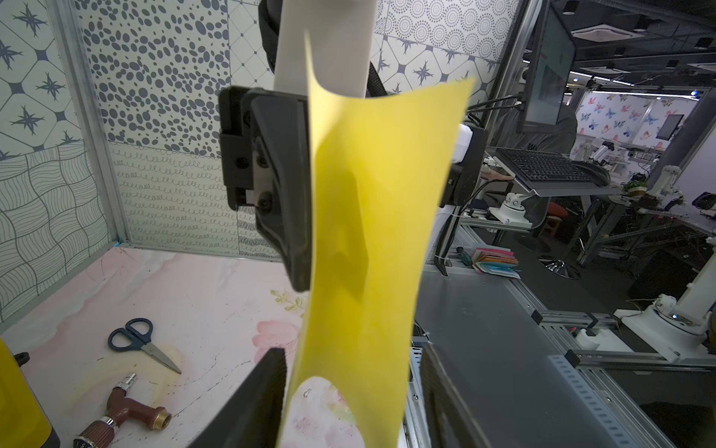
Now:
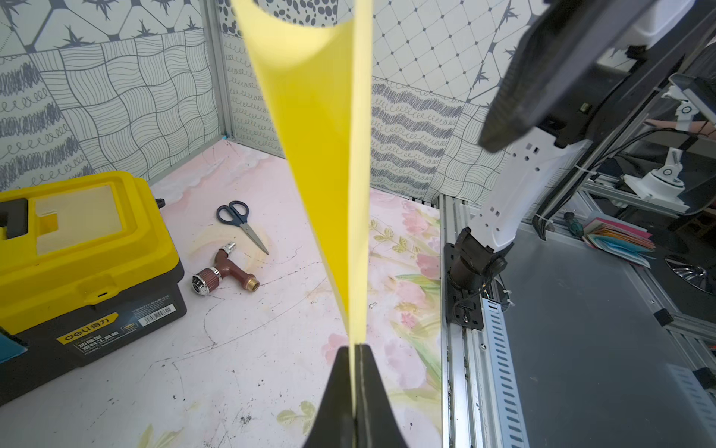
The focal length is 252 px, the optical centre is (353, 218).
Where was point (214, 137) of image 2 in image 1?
[102, 247]
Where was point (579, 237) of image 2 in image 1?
[470, 266]
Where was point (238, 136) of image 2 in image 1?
[135, 238]
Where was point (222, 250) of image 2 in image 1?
[117, 388]
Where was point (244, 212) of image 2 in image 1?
[146, 330]
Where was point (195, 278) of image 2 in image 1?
[77, 441]
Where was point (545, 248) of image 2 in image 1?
[448, 283]
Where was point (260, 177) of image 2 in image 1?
[165, 282]
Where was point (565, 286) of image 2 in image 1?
[469, 313]
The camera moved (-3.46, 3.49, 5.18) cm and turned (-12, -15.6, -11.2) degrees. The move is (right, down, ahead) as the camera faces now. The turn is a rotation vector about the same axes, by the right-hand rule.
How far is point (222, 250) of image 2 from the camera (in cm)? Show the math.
Match in image 1: (117, 388)
Lens distortion: small, but non-square pixels can throw off triangulation
Depth by eye ≈ 48.8 cm
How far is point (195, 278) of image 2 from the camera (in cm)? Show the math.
Match in image 1: (77, 441)
Lens distortion: small, but non-square pixels can throw off triangulation
Depth by eye ≈ 42.2 cm
